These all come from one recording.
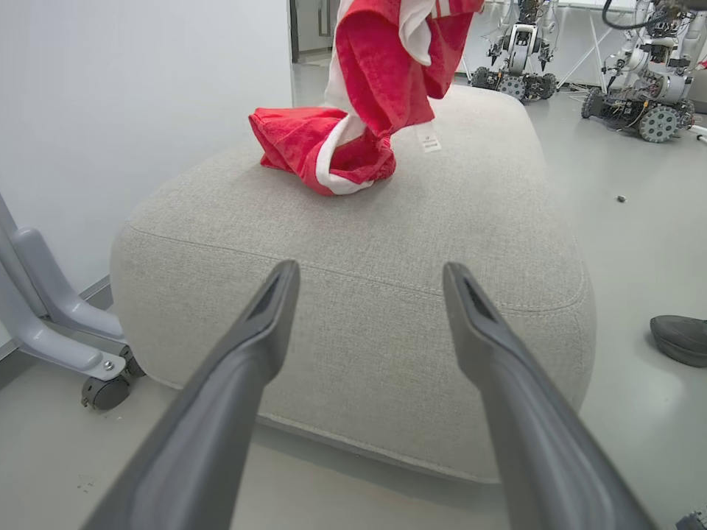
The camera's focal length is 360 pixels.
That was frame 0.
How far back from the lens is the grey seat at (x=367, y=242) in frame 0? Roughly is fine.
14 inches
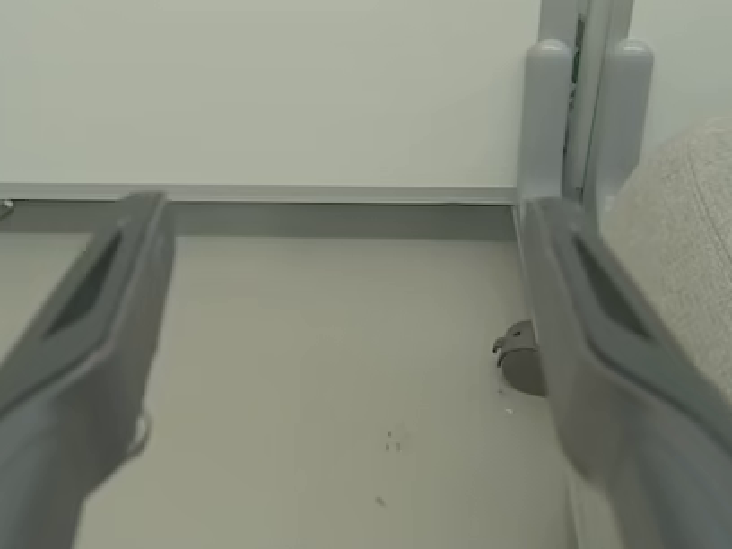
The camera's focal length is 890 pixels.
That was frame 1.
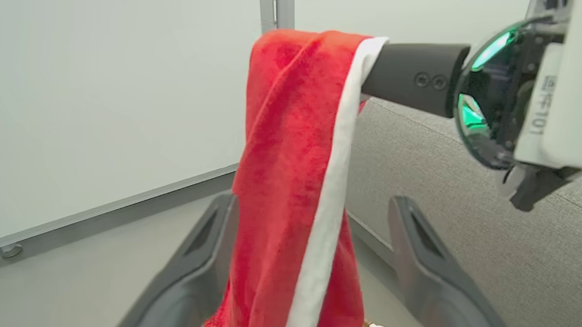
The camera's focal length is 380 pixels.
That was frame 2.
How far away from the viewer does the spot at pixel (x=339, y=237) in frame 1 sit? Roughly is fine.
37 inches
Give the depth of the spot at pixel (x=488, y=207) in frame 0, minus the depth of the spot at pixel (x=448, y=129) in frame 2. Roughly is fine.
-5 inches
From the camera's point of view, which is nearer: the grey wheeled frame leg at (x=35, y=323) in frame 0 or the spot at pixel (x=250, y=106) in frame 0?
The grey wheeled frame leg at (x=35, y=323) in frame 0
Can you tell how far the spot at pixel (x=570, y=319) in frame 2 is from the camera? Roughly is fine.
15 inches
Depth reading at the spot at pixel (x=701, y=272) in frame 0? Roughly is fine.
37 inches
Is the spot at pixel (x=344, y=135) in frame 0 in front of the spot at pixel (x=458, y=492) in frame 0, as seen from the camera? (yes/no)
Yes
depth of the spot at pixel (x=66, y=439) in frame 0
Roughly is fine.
21 inches
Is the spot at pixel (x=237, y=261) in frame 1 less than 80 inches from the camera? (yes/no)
Yes
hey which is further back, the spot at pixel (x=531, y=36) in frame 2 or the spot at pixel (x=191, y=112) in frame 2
The spot at pixel (x=191, y=112) in frame 2
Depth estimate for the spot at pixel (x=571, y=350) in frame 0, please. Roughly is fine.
12 inches
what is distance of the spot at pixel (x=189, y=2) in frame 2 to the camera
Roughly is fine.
28 inches
